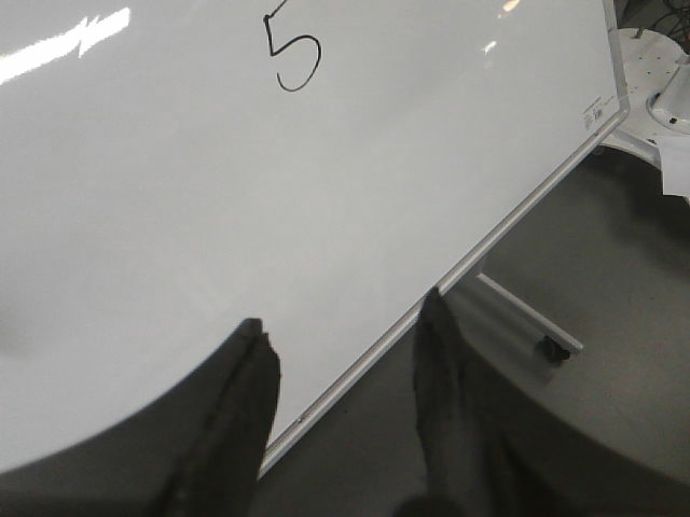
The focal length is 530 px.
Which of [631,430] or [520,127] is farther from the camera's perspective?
[631,430]

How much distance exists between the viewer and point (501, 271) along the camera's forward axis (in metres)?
1.442

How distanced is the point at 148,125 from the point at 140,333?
14.5 cm

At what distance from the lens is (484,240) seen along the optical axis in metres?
0.594

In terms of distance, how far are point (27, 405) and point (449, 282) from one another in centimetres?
38.9

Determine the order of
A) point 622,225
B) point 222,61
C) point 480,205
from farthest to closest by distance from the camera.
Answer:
point 622,225 > point 480,205 > point 222,61

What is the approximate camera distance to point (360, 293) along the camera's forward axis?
496 millimetres

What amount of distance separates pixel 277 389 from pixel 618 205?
1.707 meters

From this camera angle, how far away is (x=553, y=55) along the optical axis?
615 millimetres

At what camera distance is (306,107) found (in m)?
0.427

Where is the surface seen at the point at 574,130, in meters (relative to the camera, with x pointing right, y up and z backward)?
(0.288, 0.131, -0.672)

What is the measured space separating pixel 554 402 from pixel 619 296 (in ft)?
1.248

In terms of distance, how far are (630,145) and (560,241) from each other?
1.256ft

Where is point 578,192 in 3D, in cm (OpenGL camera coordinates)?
(71.5, 13.0, -163.7)

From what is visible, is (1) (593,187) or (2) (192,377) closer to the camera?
(2) (192,377)

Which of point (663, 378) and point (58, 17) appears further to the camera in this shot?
point (663, 378)

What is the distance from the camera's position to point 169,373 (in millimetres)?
394

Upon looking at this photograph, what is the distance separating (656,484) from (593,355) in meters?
1.389

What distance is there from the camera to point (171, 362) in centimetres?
39.4

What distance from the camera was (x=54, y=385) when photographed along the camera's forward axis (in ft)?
1.136

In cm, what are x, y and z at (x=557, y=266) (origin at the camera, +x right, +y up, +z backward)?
(58.3, -8.8, -146.2)

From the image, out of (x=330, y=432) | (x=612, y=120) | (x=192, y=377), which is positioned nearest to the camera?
(x=192, y=377)

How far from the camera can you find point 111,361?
1.201 feet
